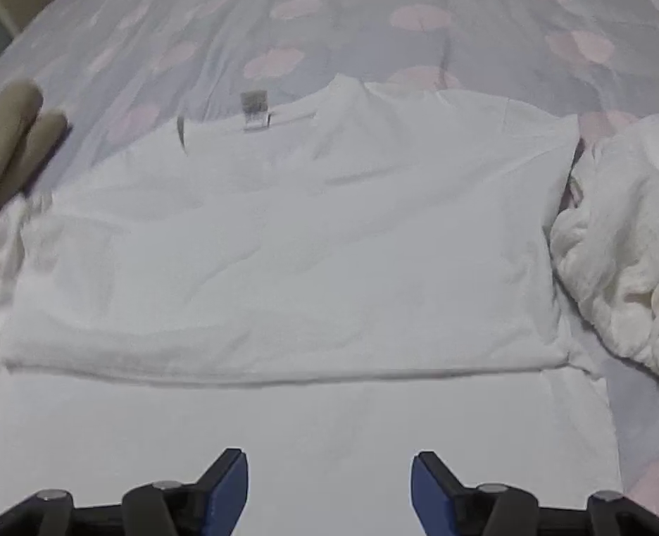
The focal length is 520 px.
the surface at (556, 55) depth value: 46.3 cm
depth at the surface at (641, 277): 26.8 cm
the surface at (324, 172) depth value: 42.7 cm
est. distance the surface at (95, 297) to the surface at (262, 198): 16.2 cm
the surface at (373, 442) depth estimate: 28.2 cm
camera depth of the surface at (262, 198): 42.5 cm
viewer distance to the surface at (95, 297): 40.9 cm
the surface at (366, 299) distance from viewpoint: 33.8 cm
